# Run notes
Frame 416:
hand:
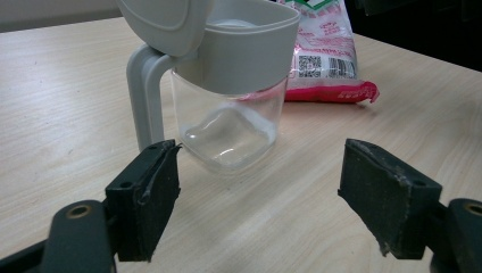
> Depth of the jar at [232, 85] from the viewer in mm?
I'd say 140 mm.
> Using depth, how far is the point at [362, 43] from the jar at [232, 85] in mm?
Roughly 383 mm.
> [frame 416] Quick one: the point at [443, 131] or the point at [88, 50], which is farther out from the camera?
The point at [88, 50] is further.
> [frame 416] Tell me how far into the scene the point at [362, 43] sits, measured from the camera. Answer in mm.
It's 426 mm away.
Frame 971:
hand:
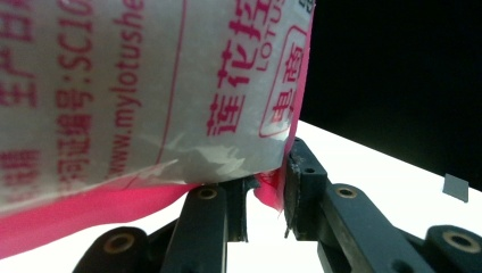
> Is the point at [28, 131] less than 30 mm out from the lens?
No.
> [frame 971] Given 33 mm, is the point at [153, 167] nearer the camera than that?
No.
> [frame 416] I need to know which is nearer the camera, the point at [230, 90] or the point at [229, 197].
The point at [230, 90] is the nearer one.
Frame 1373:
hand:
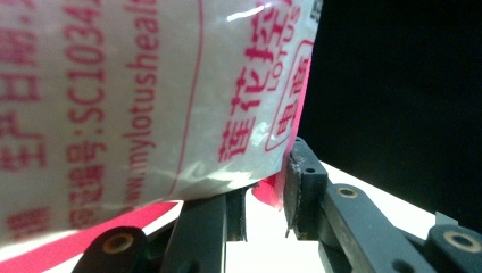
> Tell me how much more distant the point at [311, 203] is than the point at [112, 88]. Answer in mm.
The gap is 33 mm.
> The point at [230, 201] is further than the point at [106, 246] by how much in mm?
Depth difference is 24 mm.
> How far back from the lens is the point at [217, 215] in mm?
Looks like 62 mm.
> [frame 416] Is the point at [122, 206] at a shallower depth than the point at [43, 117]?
Yes.
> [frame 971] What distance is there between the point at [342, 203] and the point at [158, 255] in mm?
Straight line: 50 mm.
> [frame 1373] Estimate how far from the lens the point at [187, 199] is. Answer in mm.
Roughly 68 mm from the viewpoint.
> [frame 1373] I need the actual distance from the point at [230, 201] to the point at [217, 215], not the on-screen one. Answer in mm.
About 17 mm, straight-line.
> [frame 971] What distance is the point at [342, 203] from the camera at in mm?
Its depth is about 66 mm.
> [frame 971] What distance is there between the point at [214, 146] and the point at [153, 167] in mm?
Roughly 16 mm.
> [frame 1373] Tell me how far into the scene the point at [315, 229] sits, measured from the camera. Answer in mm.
It's about 80 mm away.
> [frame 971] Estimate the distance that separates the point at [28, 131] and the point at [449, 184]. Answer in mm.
Best guess: 294 mm.
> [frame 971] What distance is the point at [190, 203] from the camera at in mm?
68 mm or so.
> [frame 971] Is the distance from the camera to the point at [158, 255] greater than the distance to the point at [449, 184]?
No.
